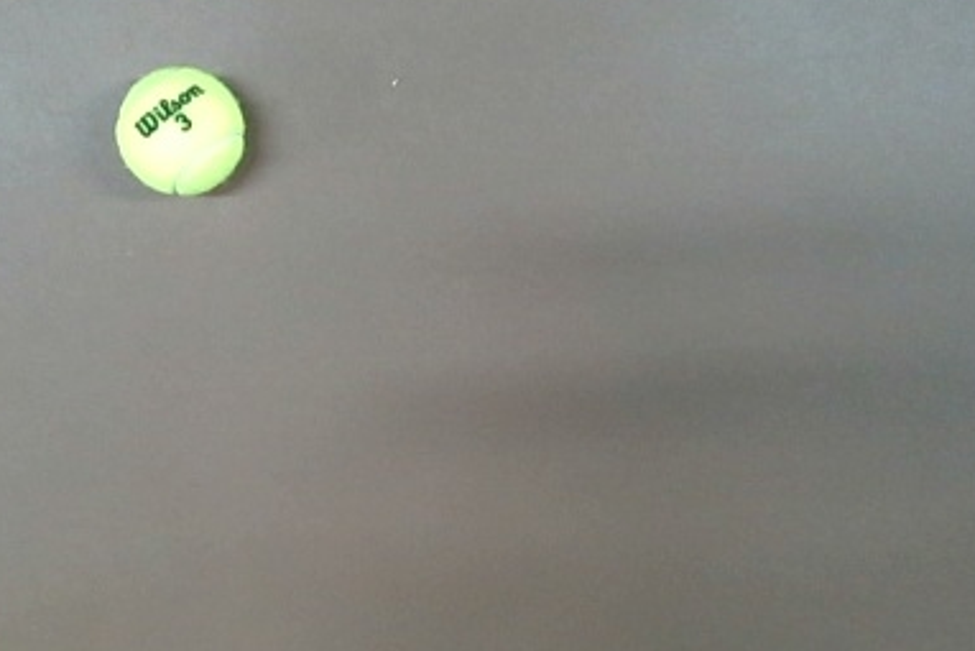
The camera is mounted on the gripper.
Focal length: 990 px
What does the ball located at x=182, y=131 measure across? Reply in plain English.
Just about 6.8 cm.
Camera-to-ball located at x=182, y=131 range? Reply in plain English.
I'd estimate 51.1 cm.
